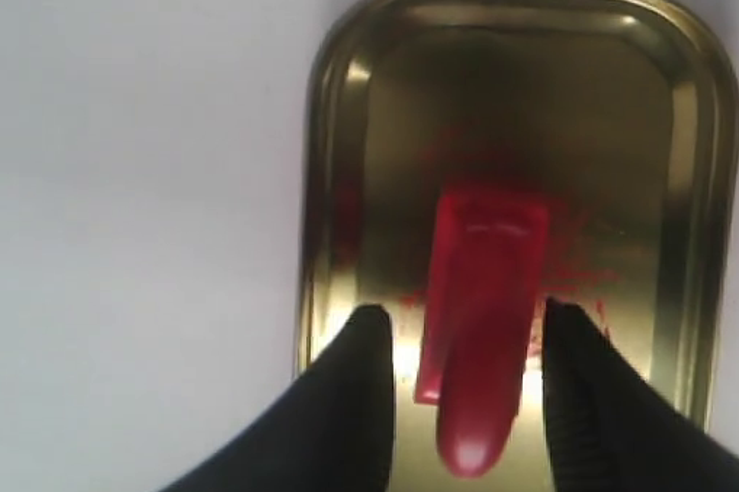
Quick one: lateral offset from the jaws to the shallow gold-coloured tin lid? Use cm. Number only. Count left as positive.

-5.2

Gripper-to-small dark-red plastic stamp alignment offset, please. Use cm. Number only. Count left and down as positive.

-0.3, -0.7

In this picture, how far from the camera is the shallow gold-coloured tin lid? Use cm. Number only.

15.2

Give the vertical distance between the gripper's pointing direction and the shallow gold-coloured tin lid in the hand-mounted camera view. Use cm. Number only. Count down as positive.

-2.4

